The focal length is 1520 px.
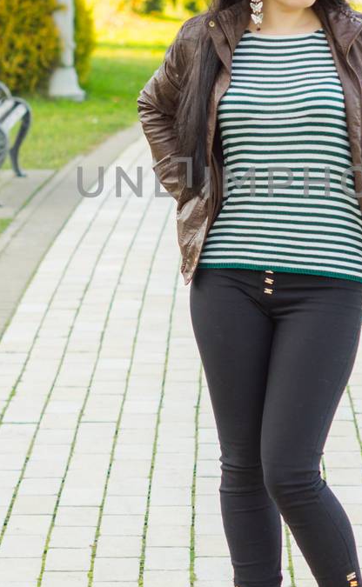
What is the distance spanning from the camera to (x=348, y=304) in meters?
3.25

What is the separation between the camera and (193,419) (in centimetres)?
557

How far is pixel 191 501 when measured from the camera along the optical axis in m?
4.77

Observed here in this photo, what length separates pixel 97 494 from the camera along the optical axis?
4837 millimetres

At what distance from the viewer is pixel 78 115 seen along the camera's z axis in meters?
14.5

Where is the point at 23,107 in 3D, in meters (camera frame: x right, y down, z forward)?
(-1.16, -1.37, 11.17)

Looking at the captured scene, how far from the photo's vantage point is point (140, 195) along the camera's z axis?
10.1m

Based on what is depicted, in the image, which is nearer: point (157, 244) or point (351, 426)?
point (351, 426)

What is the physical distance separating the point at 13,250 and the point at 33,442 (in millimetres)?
3193

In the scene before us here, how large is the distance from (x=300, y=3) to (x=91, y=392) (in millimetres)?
2897

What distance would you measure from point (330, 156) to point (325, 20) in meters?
0.33

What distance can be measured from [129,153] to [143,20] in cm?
1547

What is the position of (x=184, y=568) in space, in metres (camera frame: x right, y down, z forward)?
(0.01, 0.76, 4.27)

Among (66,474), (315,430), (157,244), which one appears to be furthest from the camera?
(157,244)

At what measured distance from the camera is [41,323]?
6921 millimetres

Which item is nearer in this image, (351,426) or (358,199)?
(358,199)

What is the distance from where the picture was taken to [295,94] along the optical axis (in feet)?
10.6

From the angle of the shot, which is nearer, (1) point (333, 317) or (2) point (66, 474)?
(1) point (333, 317)

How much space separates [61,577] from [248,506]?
1009 mm

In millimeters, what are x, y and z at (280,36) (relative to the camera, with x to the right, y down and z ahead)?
(221, -570, 3342)

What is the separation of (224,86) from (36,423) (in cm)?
252

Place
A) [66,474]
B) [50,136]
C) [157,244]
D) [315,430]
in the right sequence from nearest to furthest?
[315,430]
[66,474]
[157,244]
[50,136]

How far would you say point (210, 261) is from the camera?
3280 mm
